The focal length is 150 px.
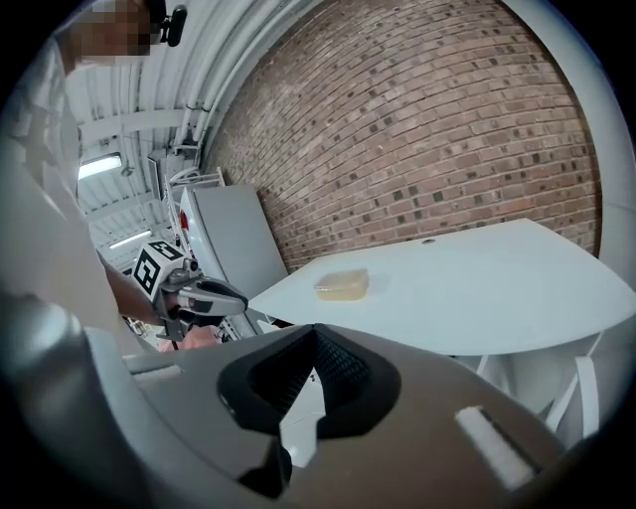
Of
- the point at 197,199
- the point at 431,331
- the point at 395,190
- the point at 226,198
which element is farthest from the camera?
the point at 226,198

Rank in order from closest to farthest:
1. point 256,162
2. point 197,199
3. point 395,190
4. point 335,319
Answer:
point 335,319 → point 395,190 → point 197,199 → point 256,162

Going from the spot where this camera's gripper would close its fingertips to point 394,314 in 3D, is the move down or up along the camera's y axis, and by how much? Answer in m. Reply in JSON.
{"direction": "down", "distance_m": 0.082}

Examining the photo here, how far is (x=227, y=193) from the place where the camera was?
965mm

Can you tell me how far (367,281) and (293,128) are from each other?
103.5 cm

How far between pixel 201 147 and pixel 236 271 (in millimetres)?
1866

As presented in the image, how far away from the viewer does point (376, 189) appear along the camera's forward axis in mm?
706

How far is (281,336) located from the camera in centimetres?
9.0

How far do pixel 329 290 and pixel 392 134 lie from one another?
74.7 cm

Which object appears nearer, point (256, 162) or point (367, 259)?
point (367, 259)

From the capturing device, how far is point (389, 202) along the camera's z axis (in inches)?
27.24

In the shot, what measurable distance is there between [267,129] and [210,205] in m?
0.718

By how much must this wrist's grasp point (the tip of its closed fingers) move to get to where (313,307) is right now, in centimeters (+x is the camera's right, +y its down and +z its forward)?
(-0.7, 12.3, 34.4)

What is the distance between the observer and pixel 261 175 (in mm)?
1148

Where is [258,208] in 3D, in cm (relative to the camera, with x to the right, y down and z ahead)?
(-48.6, -35.6, 116.2)

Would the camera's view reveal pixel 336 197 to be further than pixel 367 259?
Yes

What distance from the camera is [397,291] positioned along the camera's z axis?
0.355 m

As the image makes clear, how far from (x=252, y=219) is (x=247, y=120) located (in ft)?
3.056

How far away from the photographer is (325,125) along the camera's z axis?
71.1cm

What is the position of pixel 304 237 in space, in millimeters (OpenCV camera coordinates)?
(-100, -108, 1114)

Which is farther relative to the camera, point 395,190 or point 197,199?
point 197,199

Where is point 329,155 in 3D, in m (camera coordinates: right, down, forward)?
(0.066, -0.551, 0.775)

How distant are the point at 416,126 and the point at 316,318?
87.2 centimetres

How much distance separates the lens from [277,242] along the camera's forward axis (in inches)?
52.14

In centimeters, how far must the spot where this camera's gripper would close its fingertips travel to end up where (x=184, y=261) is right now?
25.2

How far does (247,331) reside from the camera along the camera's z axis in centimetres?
95.5

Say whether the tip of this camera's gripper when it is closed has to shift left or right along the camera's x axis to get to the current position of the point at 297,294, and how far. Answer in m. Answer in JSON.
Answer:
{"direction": "left", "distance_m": 0.076}
